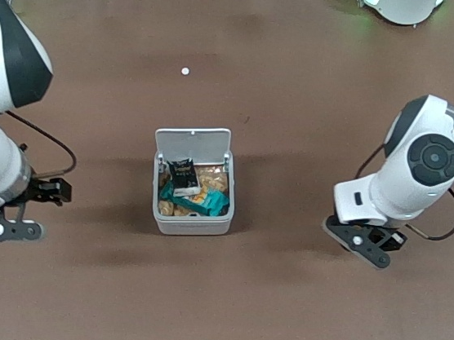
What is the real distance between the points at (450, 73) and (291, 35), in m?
0.374
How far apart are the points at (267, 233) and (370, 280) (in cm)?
22.1
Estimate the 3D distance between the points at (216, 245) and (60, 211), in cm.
33.7
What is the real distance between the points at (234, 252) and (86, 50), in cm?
59.9
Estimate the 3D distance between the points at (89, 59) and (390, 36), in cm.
71.3
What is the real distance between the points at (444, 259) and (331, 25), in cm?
59.7
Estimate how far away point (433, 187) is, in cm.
69.1
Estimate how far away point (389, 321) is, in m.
1.036
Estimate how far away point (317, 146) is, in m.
1.180
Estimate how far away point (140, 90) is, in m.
1.234
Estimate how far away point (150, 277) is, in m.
1.082
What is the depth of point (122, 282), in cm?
108.2
